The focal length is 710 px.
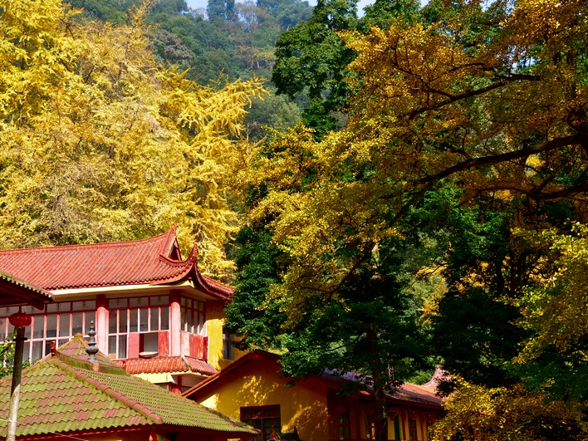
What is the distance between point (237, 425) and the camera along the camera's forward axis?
16.1m

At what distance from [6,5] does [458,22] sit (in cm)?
2188

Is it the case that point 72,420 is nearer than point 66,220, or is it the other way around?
point 72,420

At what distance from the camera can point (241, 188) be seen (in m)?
21.3

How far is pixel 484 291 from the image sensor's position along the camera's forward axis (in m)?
17.6

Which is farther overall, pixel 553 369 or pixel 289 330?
pixel 289 330

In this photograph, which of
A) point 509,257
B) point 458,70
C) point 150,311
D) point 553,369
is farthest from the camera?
point 150,311

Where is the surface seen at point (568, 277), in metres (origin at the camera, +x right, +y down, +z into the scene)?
(3.67, 0.77, 9.51)

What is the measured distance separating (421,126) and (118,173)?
14258 millimetres

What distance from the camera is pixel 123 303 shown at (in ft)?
73.7

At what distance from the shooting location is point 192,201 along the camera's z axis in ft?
93.9

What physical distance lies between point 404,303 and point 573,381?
30.9 ft

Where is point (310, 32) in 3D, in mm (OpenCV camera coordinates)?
(610, -7064, 26900)

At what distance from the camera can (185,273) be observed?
2125 centimetres

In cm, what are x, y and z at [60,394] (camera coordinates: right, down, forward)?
(-408, 304, 1254)

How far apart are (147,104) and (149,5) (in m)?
7.75

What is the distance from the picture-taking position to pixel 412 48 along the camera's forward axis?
42.9 ft

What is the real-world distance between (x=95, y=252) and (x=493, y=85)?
14.6 meters

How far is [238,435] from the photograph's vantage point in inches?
617

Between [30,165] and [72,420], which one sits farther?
[30,165]

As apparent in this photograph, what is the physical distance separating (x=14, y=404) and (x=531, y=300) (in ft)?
24.0

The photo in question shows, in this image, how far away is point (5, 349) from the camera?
1566 centimetres

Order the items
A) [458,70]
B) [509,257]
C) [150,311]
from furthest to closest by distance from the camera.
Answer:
1. [150,311]
2. [509,257]
3. [458,70]
